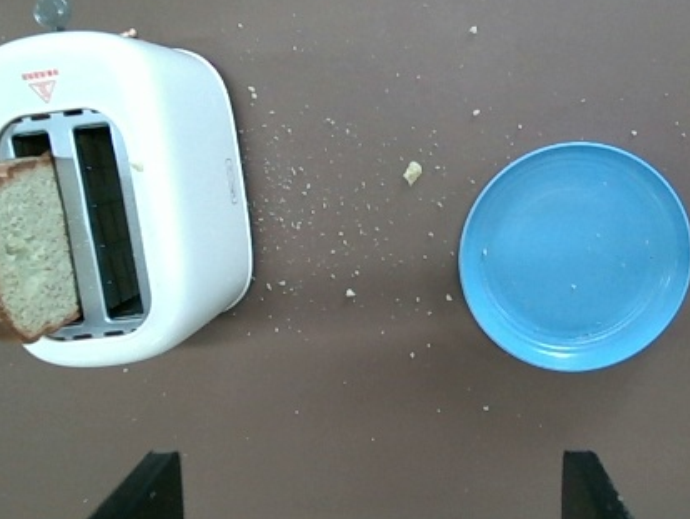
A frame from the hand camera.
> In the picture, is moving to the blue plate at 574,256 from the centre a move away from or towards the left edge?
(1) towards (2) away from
2
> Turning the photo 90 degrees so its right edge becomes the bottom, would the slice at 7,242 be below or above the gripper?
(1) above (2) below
1
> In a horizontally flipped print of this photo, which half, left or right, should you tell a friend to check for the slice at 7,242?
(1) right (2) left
1
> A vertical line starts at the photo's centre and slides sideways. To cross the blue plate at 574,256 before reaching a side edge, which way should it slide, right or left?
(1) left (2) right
2
